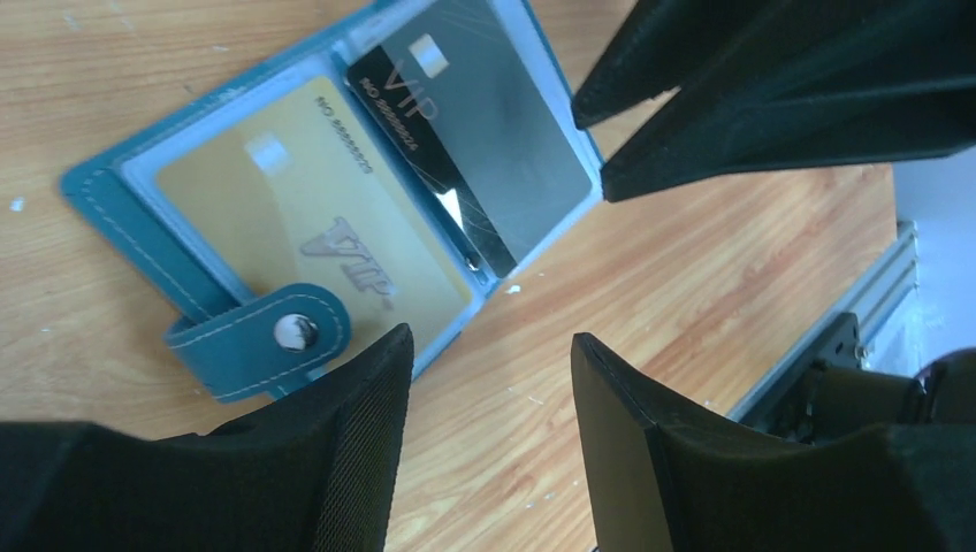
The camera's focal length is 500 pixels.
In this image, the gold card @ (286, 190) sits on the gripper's left.
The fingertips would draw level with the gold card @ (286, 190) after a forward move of 2.3 centimetres.
